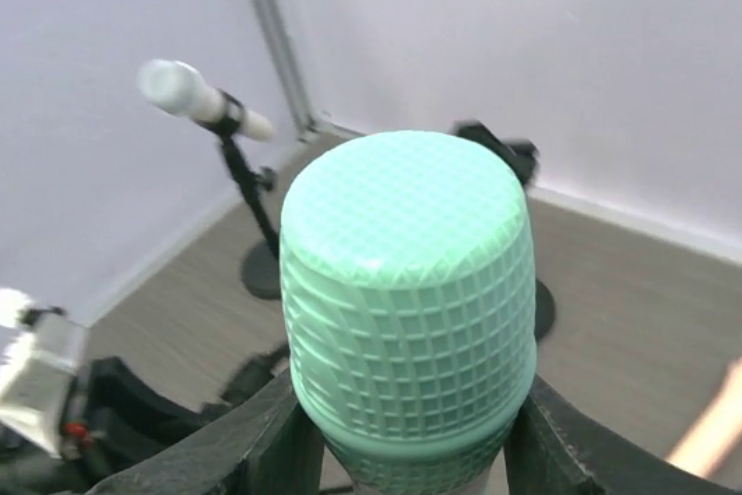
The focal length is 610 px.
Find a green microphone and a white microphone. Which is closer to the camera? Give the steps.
Green microphone: at (407, 239), depth ≈ 8.4 cm
White microphone: at (173, 85), depth ≈ 52.7 cm
Compare the depths: 8.4 < 52.7
Closer to the camera: green microphone
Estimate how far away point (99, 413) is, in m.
0.36
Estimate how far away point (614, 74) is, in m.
0.66
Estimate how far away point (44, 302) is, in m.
0.80
